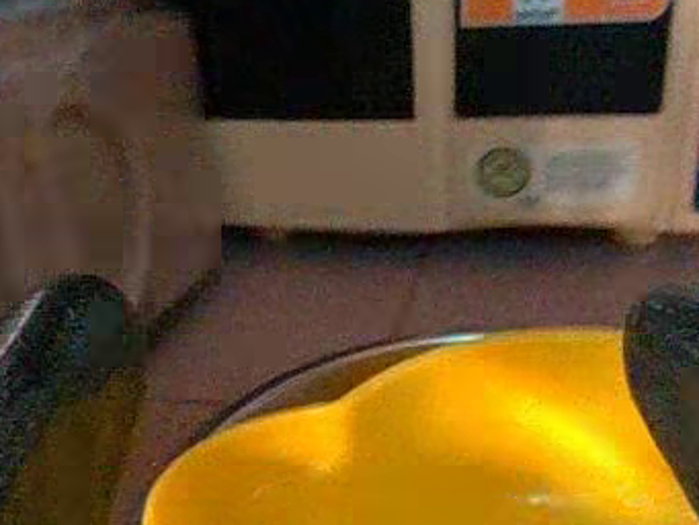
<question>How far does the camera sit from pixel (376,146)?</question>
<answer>30.6 cm</answer>
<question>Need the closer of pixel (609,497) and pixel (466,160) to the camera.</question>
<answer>pixel (609,497)</answer>
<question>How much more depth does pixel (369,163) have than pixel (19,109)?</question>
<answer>8.8 cm</answer>
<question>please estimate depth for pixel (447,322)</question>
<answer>28.9 cm</answer>
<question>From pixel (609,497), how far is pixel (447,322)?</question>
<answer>12.5 cm</answer>
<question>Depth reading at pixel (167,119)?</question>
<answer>26.9 cm</answer>
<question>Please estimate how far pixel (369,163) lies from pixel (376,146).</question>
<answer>0.7 cm</answer>
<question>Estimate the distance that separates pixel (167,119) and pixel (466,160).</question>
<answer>10.6 cm</answer>
